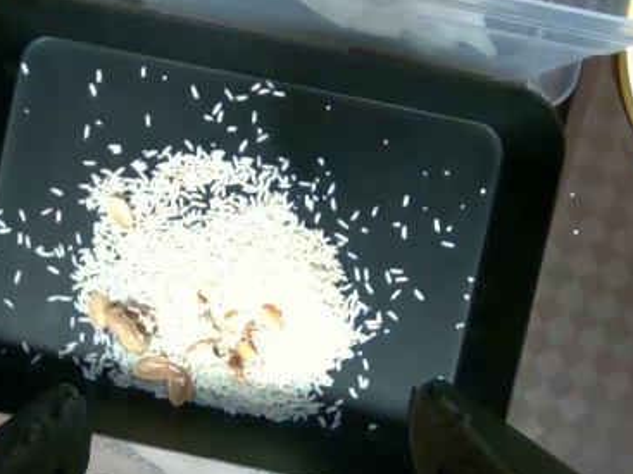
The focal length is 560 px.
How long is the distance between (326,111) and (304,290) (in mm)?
90

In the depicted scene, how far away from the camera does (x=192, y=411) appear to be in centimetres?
27.8

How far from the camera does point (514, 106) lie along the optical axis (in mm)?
266

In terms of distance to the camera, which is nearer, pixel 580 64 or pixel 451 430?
pixel 451 430

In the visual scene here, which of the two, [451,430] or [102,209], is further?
[102,209]

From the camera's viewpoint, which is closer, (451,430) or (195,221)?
(451,430)

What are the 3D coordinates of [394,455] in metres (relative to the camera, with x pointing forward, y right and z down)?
(0.290, 0.037, 0.109)

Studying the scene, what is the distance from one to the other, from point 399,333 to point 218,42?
169mm

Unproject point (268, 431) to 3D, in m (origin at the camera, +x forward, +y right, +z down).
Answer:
(0.282, -0.025, 0.097)

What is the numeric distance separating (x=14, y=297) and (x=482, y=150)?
248mm

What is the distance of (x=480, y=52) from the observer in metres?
0.26

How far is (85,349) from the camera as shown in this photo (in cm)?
27.4

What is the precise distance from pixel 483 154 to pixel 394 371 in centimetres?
11.8

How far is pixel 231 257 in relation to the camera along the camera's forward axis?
0.913ft

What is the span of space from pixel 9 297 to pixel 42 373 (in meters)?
0.04

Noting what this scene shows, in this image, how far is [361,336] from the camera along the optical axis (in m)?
0.29

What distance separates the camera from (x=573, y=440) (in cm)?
30.4

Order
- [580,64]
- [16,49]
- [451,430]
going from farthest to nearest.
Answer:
1. [580,64]
2. [16,49]
3. [451,430]

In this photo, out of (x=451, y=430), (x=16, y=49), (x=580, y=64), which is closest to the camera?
(x=451, y=430)

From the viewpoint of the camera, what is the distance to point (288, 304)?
28.2 cm

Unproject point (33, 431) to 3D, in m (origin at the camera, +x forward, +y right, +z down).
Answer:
(0.071, -0.038, 0.026)

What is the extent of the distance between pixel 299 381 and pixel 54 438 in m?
0.21

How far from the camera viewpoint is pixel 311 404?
288 millimetres
